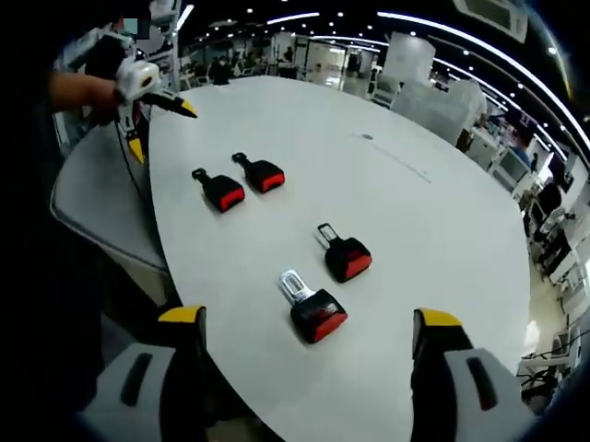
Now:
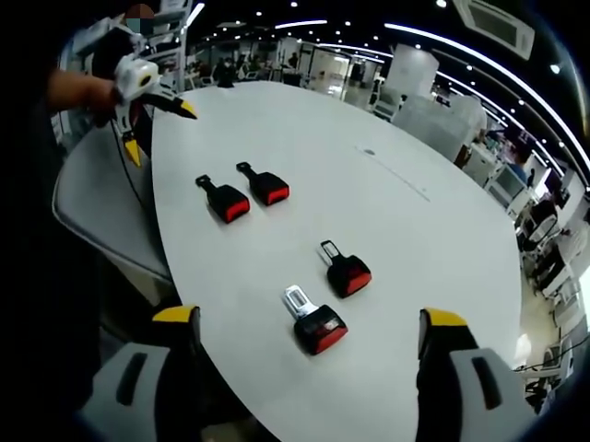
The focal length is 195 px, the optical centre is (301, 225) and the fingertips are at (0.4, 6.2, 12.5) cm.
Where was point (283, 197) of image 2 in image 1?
[278, 183]
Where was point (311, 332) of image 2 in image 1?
[308, 317]
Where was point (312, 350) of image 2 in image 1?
[310, 338]
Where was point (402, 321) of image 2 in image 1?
[403, 306]
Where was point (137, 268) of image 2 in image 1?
[135, 262]
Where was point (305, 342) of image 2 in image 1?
[302, 329]
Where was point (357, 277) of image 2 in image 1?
[356, 260]
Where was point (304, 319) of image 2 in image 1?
[301, 304]
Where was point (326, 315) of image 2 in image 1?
[324, 300]
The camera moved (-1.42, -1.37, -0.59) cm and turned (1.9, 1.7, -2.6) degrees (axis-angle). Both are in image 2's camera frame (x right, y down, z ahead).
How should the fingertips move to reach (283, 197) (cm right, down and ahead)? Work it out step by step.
Match in image 1: (278, 183)
Lens distortion: small
Corrected for the turn = (278, 183) rotated by (-1.9, -1.7, 2.6) degrees = (274, 188)
Parallax in x = 274 - 283 = -9 px, too small to triangulate
Estimated depth ≈ 34.6 cm
Right of the camera = (x - centre x) * depth / focal length = (283 - 301) * 34.6 / 195 = -3.2 cm
Down from the camera = (y - centre y) * depth / focal length = (197 - 225) * 34.6 / 195 = -5.0 cm
From the fingertips = (right, down, depth) - fingertips = (-3.2, -5.0, 34.6) - (0.4, 6.2, 12.5) = (-3.6, -11.2, 22.1) cm
Between the fingers? no
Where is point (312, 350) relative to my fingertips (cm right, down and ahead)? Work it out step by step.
Match in image 1: (310, 338)
Lens distortion: too large to triangulate
Estimated depth ≈ 18.2 cm
Right of the camera ≈ 1.3 cm
Down from the camera ≈ 13.6 cm
From the fingertips = (right, down, depth) - fingertips = (1.3, 13.6, 18.2) - (0.4, 6.2, 12.5) = (0.9, 7.4, 5.7) cm
Between the fingers? no
